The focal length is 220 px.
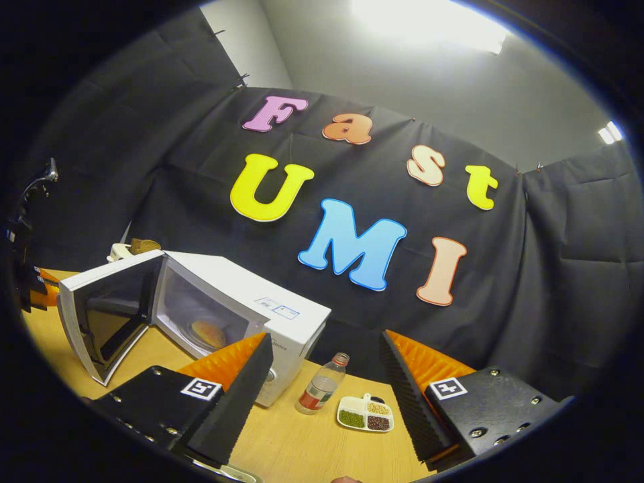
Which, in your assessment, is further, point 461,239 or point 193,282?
point 461,239

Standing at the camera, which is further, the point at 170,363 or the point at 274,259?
the point at 274,259

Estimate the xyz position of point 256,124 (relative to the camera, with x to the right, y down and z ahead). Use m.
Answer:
(-0.353, -0.714, 0.968)

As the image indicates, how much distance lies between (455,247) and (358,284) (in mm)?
427

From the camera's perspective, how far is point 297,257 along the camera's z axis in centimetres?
82.0

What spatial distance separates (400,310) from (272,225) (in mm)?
628

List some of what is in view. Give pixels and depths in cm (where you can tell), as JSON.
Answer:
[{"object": "clear bottle", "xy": [322, 384]}, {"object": "food", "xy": [207, 332], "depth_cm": 46.0}]

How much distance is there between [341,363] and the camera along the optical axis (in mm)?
351

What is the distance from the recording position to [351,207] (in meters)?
0.832

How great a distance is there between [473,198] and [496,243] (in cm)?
24.8

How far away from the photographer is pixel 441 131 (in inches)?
34.17

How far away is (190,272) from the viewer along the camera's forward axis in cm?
42.0

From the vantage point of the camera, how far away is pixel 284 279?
0.816m

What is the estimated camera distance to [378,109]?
0.936 m

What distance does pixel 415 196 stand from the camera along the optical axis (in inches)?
31.84

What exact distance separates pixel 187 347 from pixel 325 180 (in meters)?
0.827

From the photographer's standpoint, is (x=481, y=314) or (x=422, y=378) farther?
(x=481, y=314)

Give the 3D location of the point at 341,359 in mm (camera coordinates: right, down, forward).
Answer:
(37, 255, 357)
